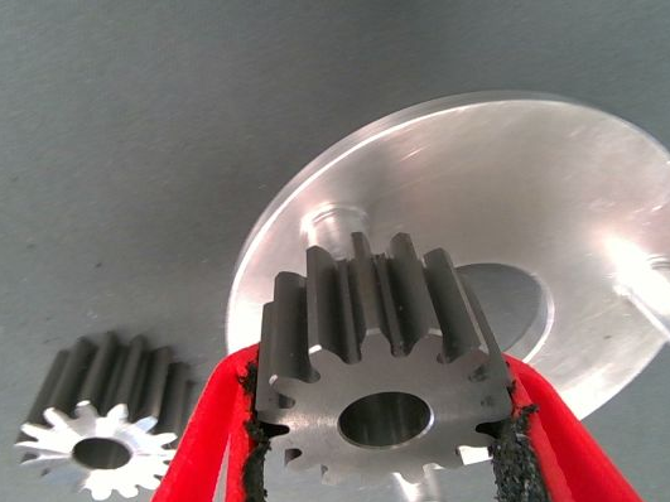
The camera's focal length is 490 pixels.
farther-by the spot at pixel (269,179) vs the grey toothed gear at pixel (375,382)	1.6 inches
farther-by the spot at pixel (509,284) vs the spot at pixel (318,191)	1.2 inches
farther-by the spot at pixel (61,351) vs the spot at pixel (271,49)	1.5 inches
